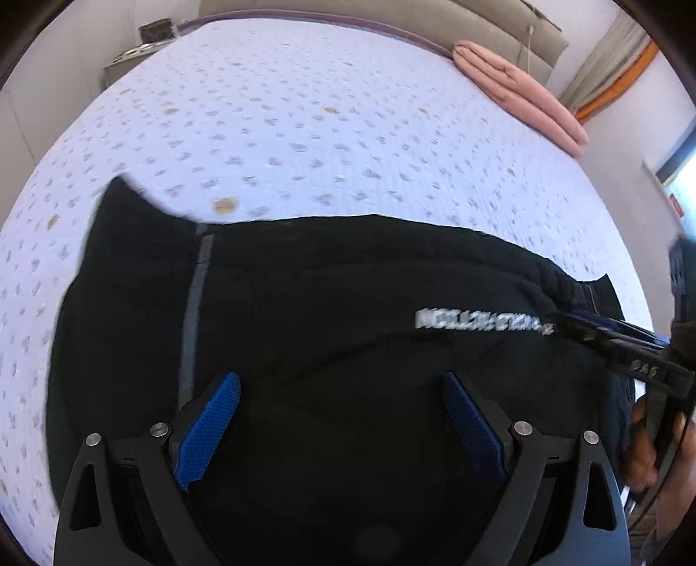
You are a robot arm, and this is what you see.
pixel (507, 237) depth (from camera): 27.8 cm
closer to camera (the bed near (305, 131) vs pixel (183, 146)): Pixel (183, 146)
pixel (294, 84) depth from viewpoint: 31.1 cm
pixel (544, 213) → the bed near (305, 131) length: 39.9 cm
